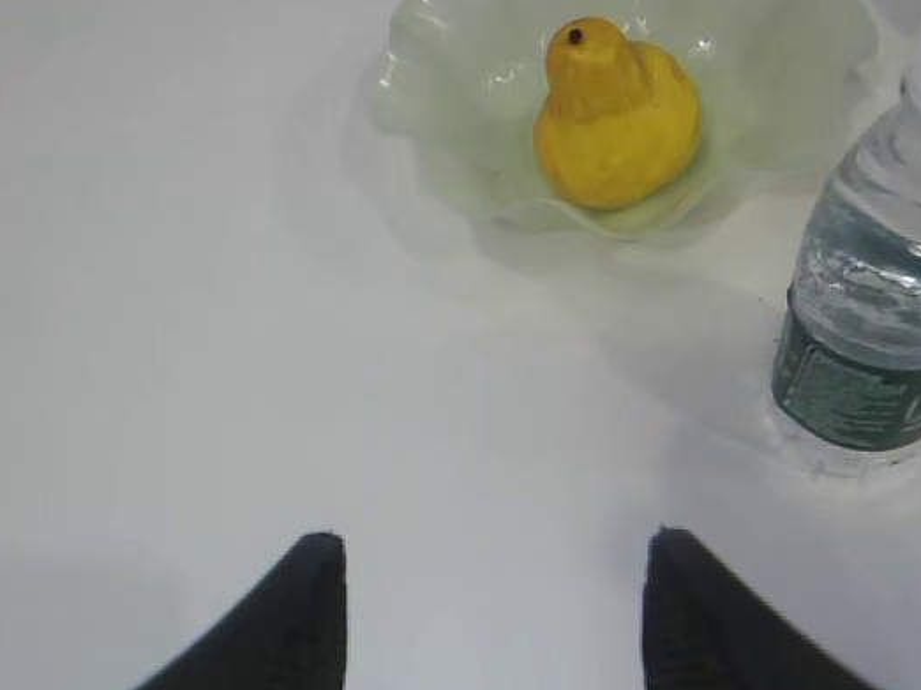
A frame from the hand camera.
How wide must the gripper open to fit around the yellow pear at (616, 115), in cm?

7.0 cm.

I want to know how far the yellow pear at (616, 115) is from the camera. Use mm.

360 mm.

